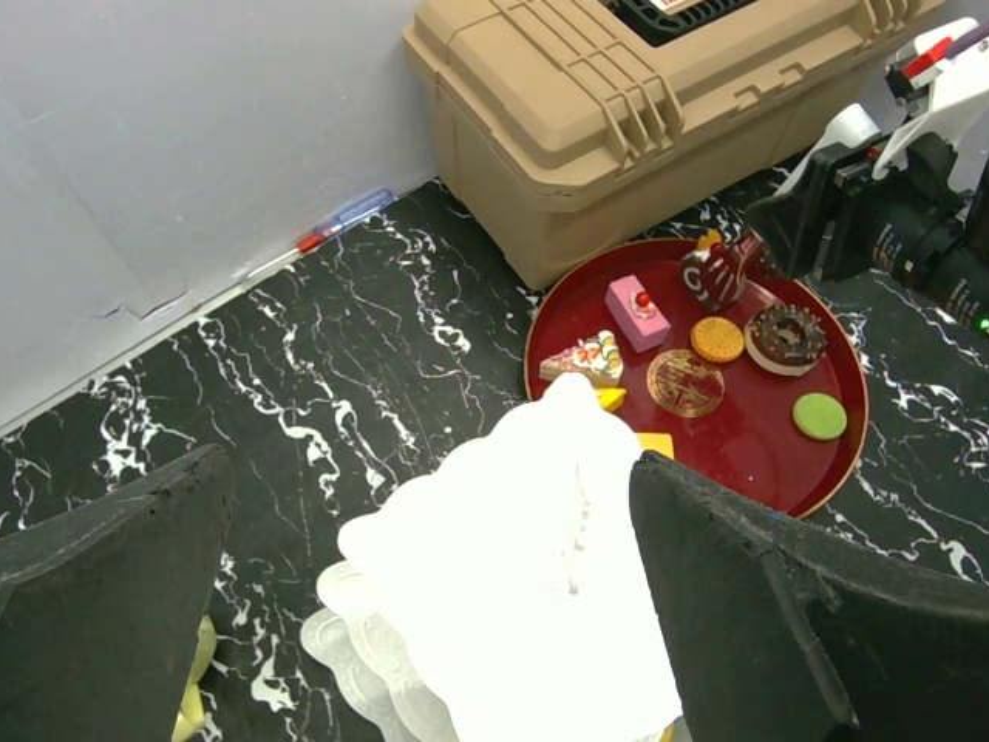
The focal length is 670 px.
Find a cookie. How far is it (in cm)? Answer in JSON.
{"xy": [717, 339], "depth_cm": 62.8}
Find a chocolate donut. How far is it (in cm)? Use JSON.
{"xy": [785, 336], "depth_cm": 61.2}
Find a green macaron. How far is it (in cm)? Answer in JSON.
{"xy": [818, 415], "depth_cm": 59.5}
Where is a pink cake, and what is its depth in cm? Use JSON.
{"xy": [635, 309], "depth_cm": 62.0}
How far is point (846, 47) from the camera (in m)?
0.557
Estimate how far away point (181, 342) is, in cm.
67.6
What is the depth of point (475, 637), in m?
0.290
